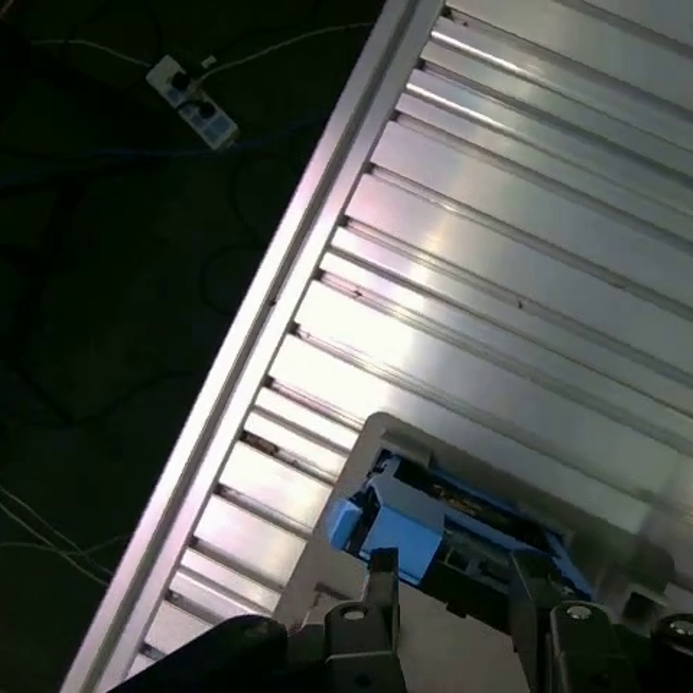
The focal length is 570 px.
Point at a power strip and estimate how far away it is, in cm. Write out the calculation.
Pixel: (168, 78)
Edge pixels: (155, 65), (232, 143)
Size in pixels = sqrt((232 - 155)**2 + (143 - 65)**2) = 110 px
Actual size ~ 24.3 cm
Distance from the camera = focal length * actual size / size in pixels = 570 * 24.3 / 110 = 125.9 cm
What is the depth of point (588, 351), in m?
0.374
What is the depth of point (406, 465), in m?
0.324
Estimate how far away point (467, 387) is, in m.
0.378
